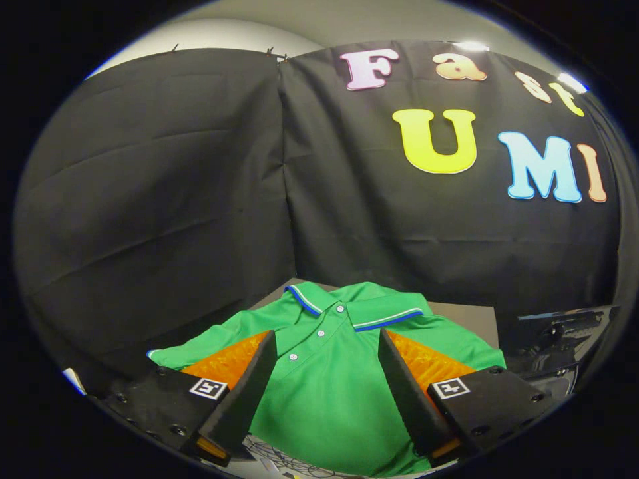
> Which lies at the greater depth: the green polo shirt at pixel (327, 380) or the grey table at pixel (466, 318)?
grey table
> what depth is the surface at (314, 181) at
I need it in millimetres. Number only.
867
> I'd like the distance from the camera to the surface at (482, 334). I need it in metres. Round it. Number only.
0.20
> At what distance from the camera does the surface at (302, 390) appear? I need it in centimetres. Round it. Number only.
16
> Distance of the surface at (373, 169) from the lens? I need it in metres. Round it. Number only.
0.78
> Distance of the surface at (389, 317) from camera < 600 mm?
Yes.
